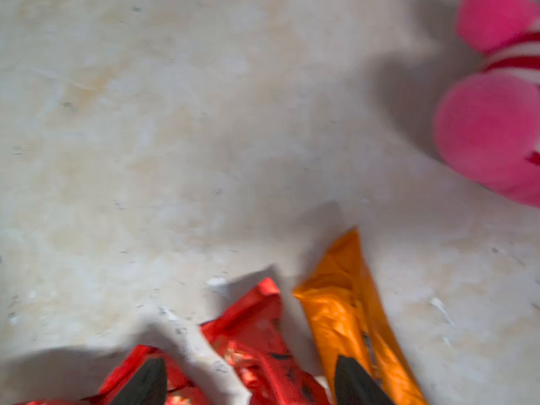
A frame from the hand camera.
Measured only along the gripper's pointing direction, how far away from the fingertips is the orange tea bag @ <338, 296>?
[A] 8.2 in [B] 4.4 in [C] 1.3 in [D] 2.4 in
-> D
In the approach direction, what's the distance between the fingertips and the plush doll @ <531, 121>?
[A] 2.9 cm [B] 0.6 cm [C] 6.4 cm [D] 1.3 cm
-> C
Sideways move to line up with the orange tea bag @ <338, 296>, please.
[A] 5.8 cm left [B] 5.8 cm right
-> B
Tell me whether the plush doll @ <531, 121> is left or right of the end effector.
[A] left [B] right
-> B
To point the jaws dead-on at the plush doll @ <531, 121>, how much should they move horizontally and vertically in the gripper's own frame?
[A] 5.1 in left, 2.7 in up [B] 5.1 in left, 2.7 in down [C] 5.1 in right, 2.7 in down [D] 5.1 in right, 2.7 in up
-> D
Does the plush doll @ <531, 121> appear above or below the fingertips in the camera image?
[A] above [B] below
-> A
